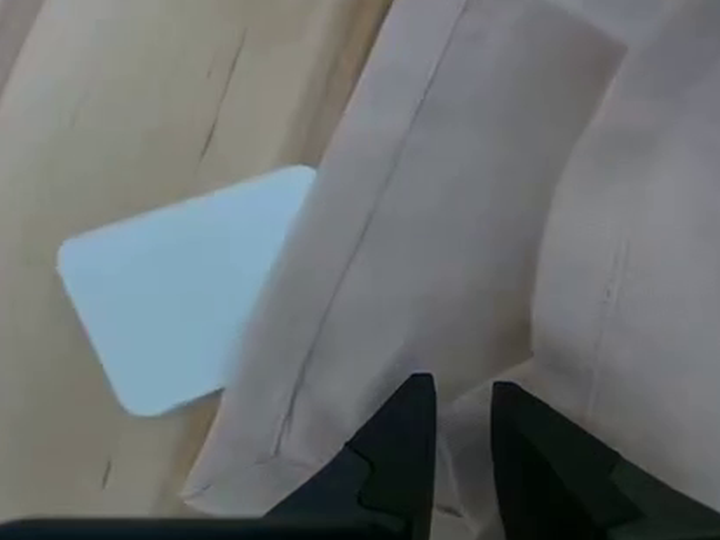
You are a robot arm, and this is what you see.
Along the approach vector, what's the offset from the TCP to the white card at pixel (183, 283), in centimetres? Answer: 0.7 cm ahead.
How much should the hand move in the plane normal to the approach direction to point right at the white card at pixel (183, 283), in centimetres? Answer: Move the gripper 5.5 cm to the left and 2.1 cm up.
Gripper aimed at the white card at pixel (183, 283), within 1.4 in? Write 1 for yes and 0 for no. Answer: 0
